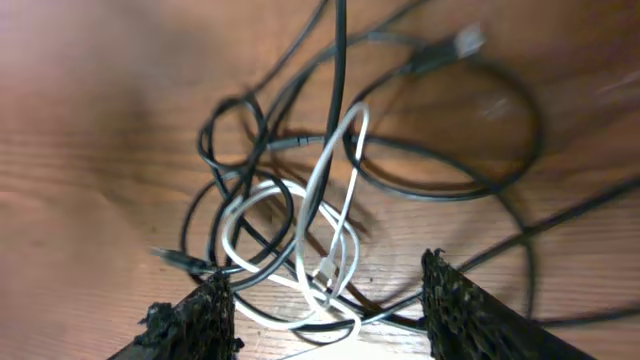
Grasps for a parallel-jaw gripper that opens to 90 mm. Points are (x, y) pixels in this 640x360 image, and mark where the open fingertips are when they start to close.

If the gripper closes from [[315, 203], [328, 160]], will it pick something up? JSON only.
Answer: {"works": false, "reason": "too_narrow"}

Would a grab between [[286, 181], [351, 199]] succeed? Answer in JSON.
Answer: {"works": true}

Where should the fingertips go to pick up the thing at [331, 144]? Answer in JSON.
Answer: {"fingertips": [[307, 161], [347, 169]]}

